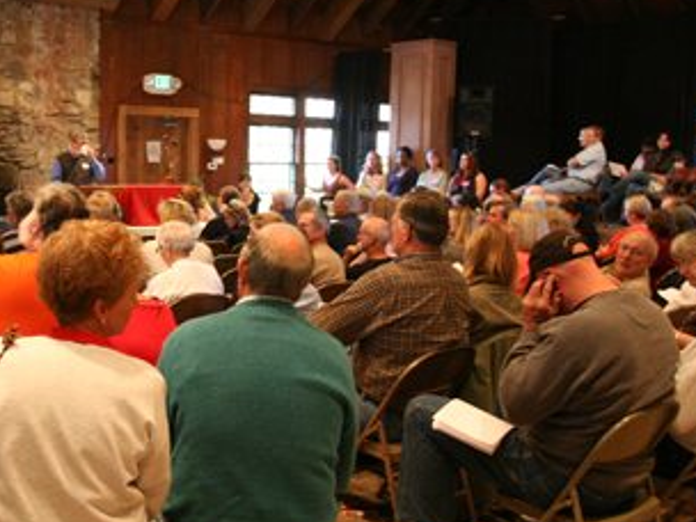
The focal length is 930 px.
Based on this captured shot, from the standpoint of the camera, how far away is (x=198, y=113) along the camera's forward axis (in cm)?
1274

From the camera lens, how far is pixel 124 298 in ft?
5.69

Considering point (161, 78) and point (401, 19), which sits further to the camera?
point (401, 19)

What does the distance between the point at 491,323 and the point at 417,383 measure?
19.4 inches

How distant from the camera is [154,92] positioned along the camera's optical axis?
40.0 ft

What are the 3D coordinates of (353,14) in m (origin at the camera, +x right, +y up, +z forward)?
(0.06, 3.79, 14.39)

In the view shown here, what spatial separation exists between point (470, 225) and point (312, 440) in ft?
14.1

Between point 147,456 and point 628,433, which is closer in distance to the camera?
point 147,456

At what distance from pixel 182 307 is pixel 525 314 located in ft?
4.66

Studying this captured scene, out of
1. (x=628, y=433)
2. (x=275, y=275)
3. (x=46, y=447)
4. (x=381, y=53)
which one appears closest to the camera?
(x=46, y=447)

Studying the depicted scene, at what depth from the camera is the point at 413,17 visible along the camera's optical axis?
595 inches

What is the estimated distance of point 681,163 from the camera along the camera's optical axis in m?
11.7

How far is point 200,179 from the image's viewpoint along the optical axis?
1273 centimetres

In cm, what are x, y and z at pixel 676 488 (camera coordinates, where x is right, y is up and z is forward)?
(104, -73, 322)

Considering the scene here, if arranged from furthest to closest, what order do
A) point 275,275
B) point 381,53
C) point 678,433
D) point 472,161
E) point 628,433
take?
point 381,53 → point 472,161 → point 678,433 → point 628,433 → point 275,275

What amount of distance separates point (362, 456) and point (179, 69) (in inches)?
364

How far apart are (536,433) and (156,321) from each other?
3.87ft

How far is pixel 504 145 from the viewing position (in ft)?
46.4

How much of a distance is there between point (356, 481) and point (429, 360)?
1.10 m

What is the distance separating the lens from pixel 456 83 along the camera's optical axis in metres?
14.3

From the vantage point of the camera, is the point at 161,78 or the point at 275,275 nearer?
the point at 275,275

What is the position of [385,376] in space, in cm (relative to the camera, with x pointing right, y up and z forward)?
(13, -42, 344)

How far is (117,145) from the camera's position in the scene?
11857mm
